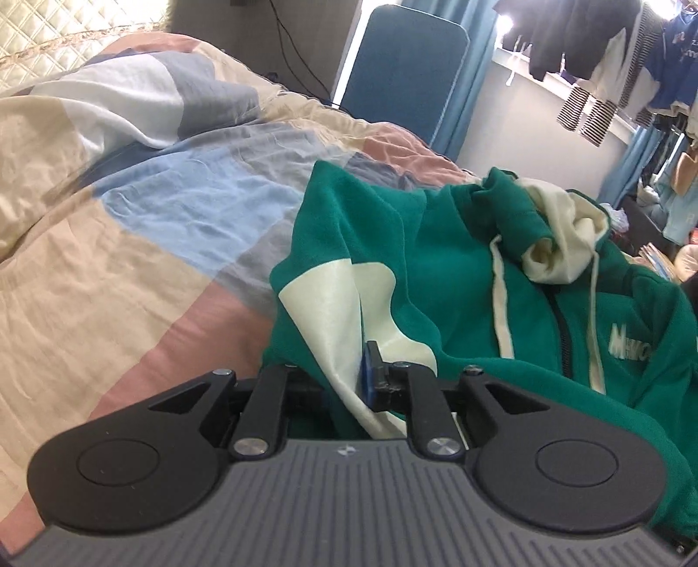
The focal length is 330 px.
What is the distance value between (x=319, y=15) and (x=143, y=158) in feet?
3.439

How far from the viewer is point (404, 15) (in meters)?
0.896

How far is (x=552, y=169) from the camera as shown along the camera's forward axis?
1.830 m

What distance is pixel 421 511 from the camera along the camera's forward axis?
4.4 cm

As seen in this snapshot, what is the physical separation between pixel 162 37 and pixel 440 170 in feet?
2.042

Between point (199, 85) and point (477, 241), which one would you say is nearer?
point (477, 241)

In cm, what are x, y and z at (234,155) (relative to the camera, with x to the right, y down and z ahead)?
(-15.1, -16.4, 40.0)

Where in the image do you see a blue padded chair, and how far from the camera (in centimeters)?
(402, 66), 98.6 centimeters

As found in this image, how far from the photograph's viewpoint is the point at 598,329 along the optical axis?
0.891ft

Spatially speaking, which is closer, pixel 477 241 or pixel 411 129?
pixel 477 241

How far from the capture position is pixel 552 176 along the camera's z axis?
185.5 centimetres

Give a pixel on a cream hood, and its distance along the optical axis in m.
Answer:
[563,236], 0.287 m

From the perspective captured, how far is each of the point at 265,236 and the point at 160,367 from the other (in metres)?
0.163

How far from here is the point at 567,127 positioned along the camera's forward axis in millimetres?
1393

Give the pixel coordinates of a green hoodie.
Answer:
(458, 271)

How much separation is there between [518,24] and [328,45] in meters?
0.893

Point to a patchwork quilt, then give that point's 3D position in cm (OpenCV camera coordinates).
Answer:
(153, 218), at (-19.0, -5.8, 27.8)

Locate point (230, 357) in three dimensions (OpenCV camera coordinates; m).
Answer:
(-0.075, 0.051, 0.198)

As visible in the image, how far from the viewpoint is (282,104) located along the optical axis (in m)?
0.548

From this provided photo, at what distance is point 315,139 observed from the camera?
49.0cm

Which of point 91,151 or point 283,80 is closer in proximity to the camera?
point 91,151
